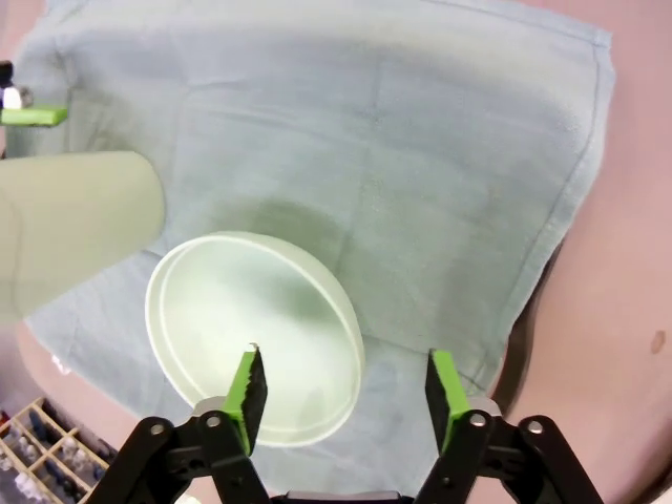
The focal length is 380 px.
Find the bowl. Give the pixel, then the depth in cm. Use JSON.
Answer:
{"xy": [246, 326], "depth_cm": 20.4}

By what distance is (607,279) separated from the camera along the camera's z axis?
161 millimetres

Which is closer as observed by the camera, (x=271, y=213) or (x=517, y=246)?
(x=517, y=246)

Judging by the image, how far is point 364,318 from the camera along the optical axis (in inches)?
7.80

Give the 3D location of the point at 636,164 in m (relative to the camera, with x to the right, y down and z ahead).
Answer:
(0.143, -0.046, 0.138)

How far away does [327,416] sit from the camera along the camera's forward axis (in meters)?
0.180

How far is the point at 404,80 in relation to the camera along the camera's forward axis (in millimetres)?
151

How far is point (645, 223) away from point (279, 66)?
197 millimetres

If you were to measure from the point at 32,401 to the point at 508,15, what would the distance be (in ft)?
13.003

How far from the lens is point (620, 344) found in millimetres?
168

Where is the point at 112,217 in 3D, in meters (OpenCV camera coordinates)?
(-0.120, -0.022, 0.179)

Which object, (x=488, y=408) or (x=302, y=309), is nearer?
(x=488, y=408)

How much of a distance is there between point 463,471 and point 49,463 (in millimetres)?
3368

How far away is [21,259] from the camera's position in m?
0.125

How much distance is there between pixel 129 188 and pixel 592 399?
29.9 centimetres

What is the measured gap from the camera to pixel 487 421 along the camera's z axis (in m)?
0.093

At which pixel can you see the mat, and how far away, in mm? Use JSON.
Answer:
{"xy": [399, 158], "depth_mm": 171}

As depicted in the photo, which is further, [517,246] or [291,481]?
[291,481]

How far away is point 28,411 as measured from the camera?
2389 mm
